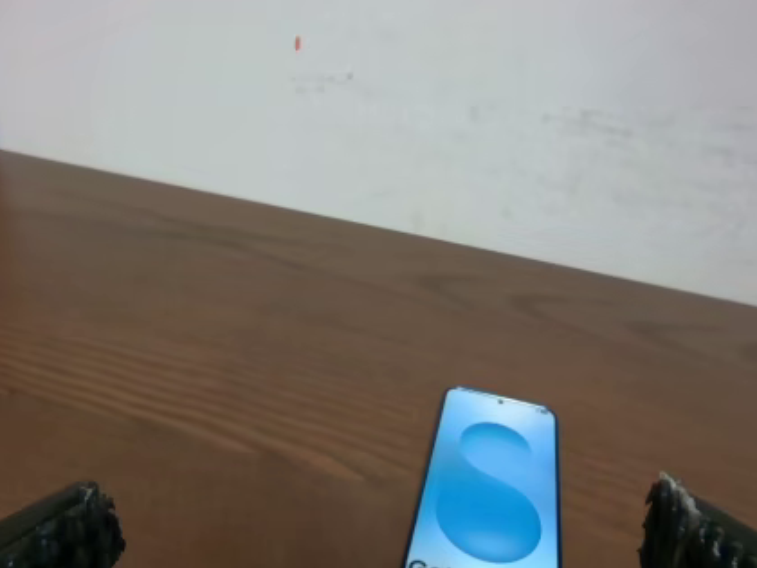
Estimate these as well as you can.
Operator: With depth held fixed, what translation aligns the gripper with the phone?
A: left 2 in, down 6 in
B: left 2 in, up 6 in
C: right 2 in, up 6 in
D: right 2 in, down 6 in
Robot: D
Operator: The phone: still ahead of the fingertips after they advance 2 in in the direction they face?
A: No
B: Yes
Robot: B
